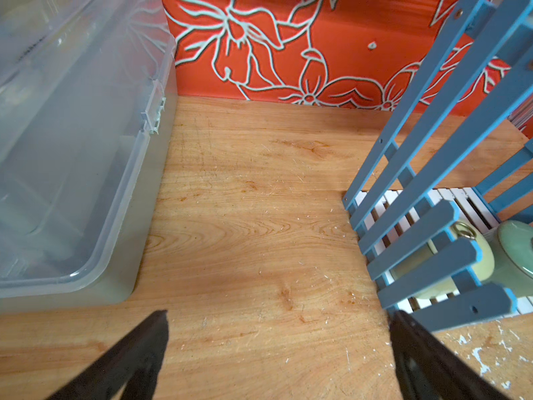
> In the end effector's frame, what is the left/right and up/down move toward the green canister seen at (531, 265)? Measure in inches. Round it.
It's 11in to the right and 4in down.
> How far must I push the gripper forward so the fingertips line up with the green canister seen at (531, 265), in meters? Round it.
It's 0.13m.
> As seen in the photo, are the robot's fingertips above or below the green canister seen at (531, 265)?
In the photo, the robot's fingertips are below the green canister seen at (531, 265).
